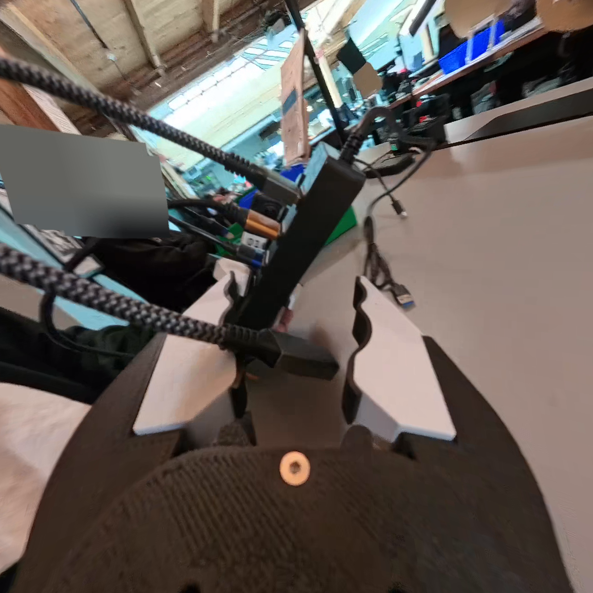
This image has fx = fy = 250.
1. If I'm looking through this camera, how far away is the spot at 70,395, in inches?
11.2 inches
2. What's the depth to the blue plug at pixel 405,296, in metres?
0.256 metres
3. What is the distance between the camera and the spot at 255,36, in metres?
4.991 metres
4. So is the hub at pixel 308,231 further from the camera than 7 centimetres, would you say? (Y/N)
Y
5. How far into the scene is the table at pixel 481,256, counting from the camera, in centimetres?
24.6 centimetres
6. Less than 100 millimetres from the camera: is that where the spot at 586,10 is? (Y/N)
N
